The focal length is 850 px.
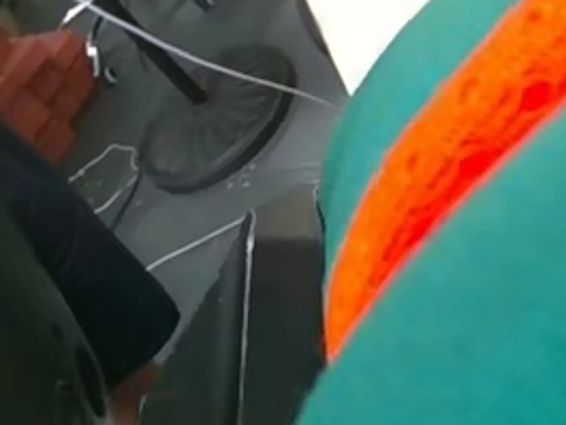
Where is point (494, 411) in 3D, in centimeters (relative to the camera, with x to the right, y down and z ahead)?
(1.4, 1.3, 5.5)

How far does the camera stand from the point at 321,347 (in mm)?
75

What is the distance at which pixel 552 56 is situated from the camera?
66 millimetres

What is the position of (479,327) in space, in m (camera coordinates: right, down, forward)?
(0.013, 0.008, 0.058)

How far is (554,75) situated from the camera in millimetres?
66

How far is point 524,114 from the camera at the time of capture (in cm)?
6.7

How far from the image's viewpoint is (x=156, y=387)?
0.080 metres

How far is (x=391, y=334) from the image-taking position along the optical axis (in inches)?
2.45

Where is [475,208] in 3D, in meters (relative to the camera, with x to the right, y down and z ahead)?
(0.014, 0.000, 0.062)

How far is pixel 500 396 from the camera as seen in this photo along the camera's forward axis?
5.5cm

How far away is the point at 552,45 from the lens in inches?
2.61

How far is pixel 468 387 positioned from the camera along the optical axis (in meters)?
0.057
